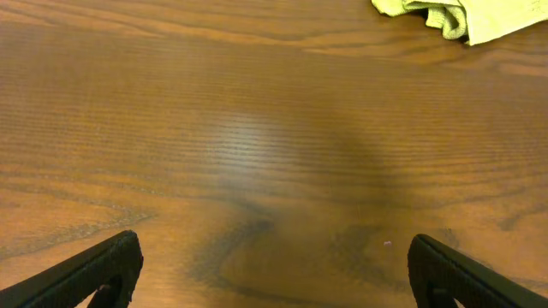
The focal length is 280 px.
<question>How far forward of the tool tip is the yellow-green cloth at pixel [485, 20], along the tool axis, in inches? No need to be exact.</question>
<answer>That'd be 11 in.</answer>
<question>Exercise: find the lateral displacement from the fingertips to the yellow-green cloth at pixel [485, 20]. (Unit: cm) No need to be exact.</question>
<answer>Best guess: 24 cm right.</answer>
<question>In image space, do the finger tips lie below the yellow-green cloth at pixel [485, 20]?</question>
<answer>Yes.</answer>
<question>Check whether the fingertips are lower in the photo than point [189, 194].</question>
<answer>Yes.</answer>
